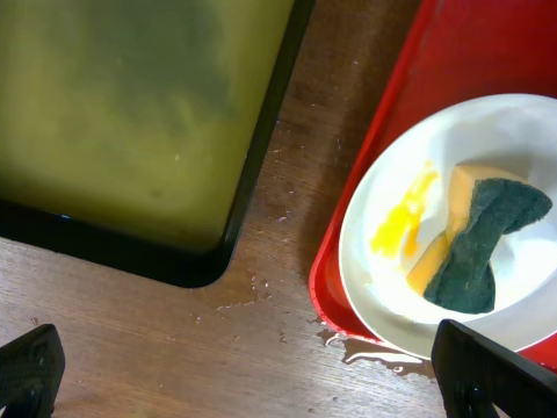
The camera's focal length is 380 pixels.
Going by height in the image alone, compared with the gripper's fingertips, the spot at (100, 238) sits higher.
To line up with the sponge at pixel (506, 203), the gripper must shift right.
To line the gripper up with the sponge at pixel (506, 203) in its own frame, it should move 15.2 cm right and 2.2 cm down.
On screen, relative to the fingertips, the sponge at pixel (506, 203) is higher.
